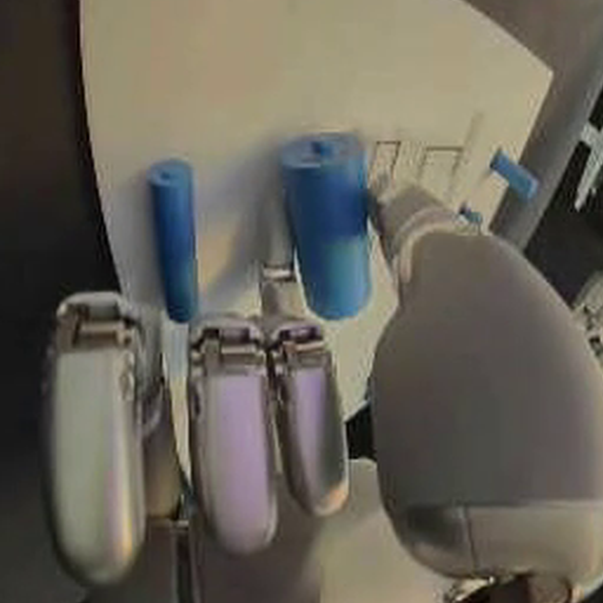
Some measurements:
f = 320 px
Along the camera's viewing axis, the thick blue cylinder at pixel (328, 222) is 0.123 metres out.
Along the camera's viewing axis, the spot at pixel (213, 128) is 0.105 metres out.
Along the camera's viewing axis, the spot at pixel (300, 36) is 0.101 metres out.
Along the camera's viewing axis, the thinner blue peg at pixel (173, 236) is 0.098 metres out.
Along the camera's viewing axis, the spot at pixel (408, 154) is 0.160 metres out.
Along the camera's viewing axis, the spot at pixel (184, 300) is 0.112 metres out.
